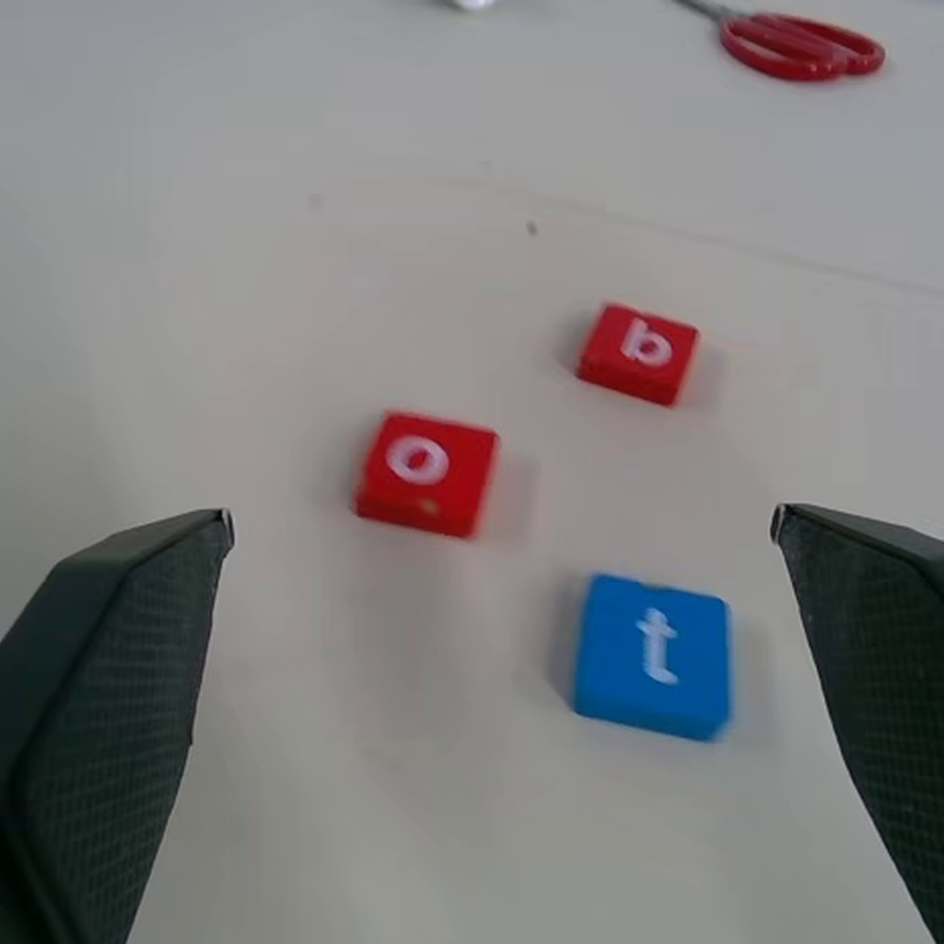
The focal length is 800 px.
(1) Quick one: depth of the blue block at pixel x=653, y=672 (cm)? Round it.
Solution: About 17 cm
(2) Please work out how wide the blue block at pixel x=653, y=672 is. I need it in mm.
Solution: About 33 mm
